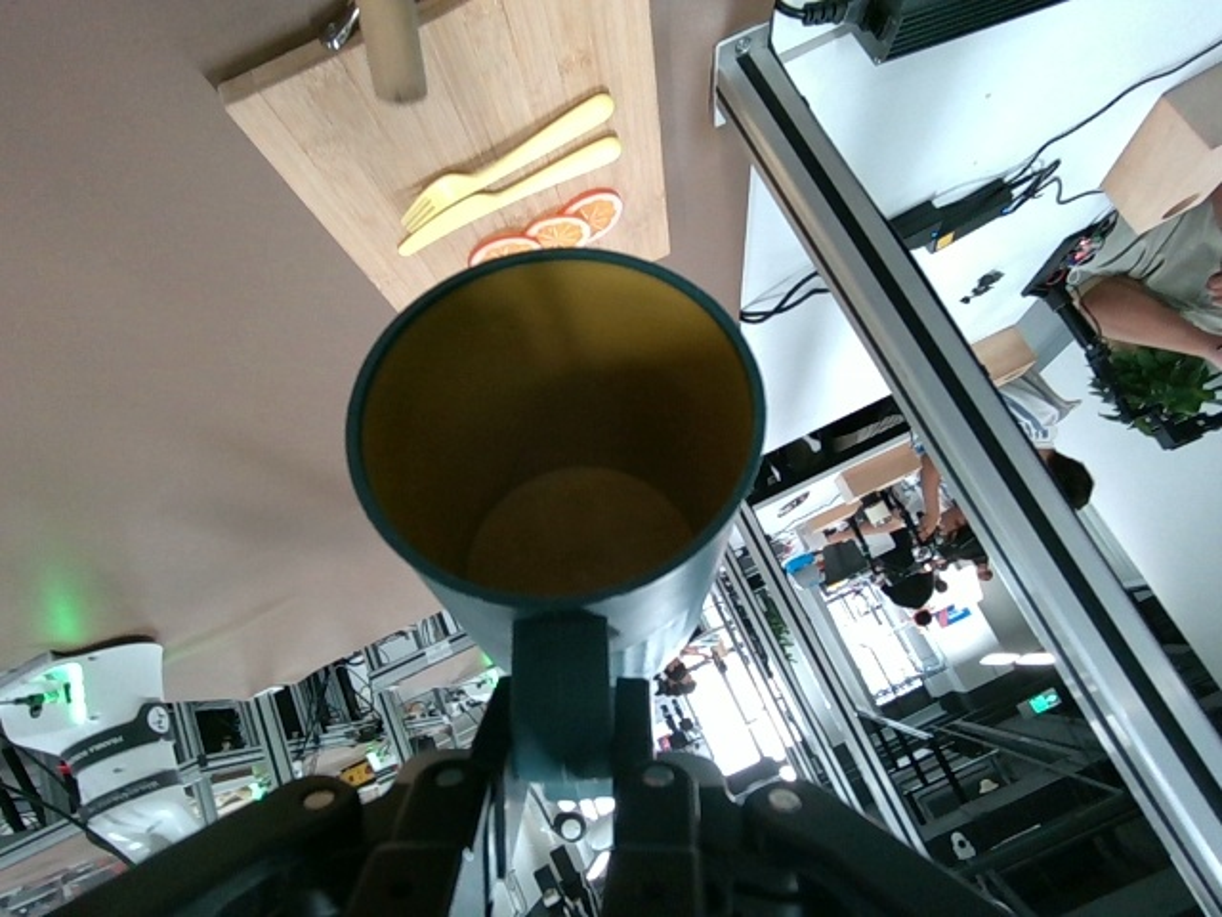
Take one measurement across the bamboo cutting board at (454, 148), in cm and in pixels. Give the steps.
Actual size ≈ 24.7 cm
Edges: (286, 181), (655, 109)
Apparent size = √((655 − 286)² + (181 − 109)²) = 376 px
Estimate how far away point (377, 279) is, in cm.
55.0
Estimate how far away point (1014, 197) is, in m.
0.94
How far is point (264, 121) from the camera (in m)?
0.39
